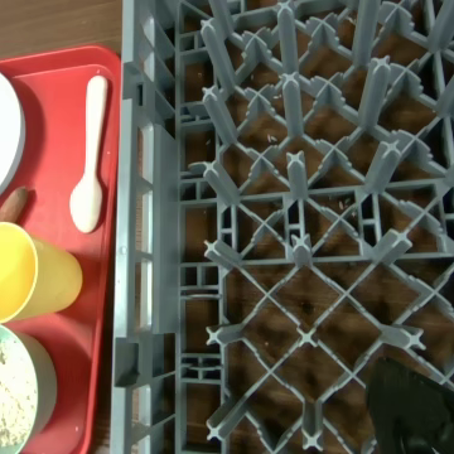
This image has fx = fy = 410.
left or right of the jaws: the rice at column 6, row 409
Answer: left
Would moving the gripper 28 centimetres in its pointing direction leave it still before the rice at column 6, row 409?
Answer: no
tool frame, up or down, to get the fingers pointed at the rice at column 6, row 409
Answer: down
